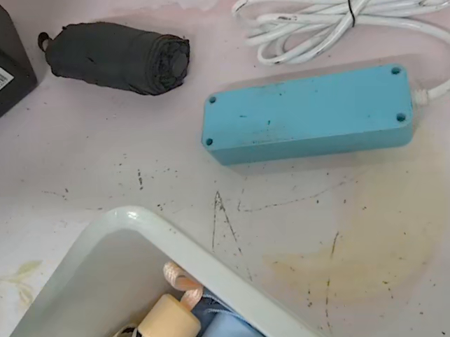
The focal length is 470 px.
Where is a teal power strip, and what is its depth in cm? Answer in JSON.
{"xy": [351, 110], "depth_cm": 33.9}
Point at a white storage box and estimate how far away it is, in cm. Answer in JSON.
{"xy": [104, 288], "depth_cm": 25.1}
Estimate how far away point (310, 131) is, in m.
0.344
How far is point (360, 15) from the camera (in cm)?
38.3
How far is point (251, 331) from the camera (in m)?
0.251
